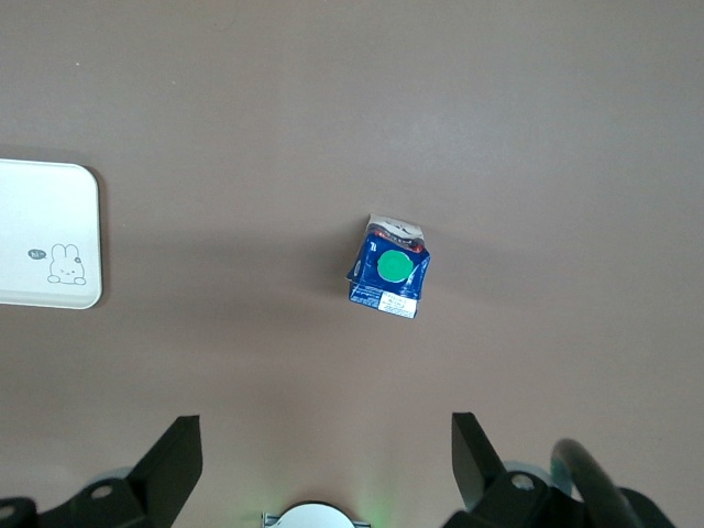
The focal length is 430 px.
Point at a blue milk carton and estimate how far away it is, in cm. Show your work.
Position in the image: (387, 275)
Edge pixels: (358, 256), (424, 275)
Apparent size = sqrt((424 - 358)**2 + (275 - 256)**2) = 69 px
Actual size ~ 7.1 cm
Depth = focal length * actual size / apparent size = 430 * 7.1 / 69 = 44.2 cm
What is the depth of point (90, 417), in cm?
70.3
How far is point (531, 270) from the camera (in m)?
0.633
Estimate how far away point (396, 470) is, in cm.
70.4
